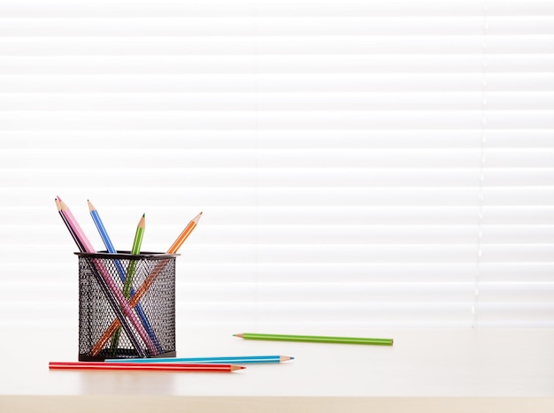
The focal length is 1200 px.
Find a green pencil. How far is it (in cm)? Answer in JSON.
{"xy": [314, 338], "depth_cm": 118.6}
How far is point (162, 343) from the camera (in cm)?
109.9
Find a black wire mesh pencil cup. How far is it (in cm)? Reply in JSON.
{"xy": [126, 305], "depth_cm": 108.1}
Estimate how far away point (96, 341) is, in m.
1.081
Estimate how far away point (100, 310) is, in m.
1.086
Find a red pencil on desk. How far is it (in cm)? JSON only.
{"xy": [141, 367], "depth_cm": 102.7}
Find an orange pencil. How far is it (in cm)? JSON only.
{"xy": [147, 285], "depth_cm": 108.9}
